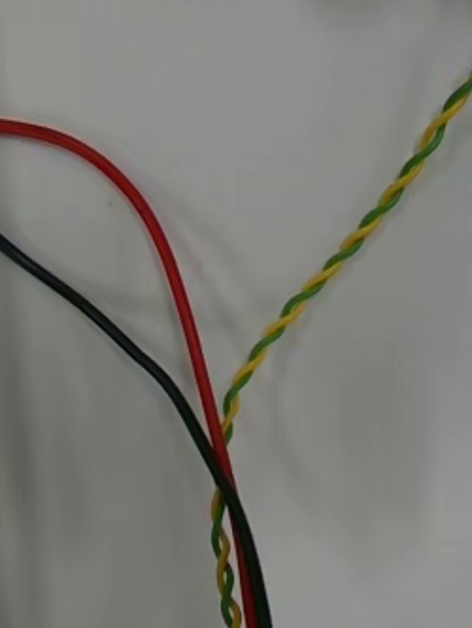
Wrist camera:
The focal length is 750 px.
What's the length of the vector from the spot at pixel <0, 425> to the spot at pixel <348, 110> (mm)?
about 73 millimeters

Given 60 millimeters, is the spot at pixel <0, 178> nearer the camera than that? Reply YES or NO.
NO

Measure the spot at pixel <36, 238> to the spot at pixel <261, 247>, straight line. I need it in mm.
about 34 millimeters

